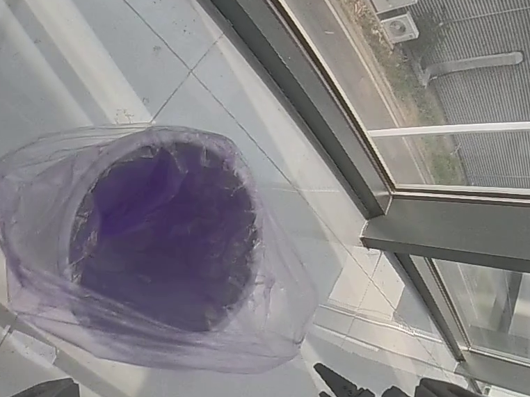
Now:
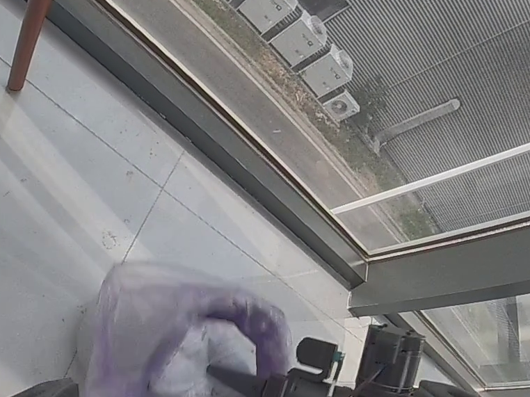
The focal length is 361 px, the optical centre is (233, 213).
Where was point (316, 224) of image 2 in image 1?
[348, 142]
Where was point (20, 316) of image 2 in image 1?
[21, 185]
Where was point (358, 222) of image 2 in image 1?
[389, 151]
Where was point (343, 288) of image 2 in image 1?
[360, 215]
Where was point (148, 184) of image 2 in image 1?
[176, 68]
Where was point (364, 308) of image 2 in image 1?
[377, 241]
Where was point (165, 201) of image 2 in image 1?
[192, 89]
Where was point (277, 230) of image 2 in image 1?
[301, 144]
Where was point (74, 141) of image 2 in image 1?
[104, 9]
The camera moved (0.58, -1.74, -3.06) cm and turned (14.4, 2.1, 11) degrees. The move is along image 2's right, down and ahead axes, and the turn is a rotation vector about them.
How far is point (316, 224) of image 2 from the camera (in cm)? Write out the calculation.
Same point in image 1: (348, 142)
Lens distortion: small
Without the rotation = (348, 142) rotated by (-14.4, -2.1, -11) degrees = (325, 215)
Shift in x = 325 − 316 = 9 px, too small to triangulate
Depth ≈ 88.1 cm
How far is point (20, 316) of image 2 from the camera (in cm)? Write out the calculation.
Same point in image 1: (21, 185)
Lens distortion: too large to triangulate
Depth ≈ 45.3 cm
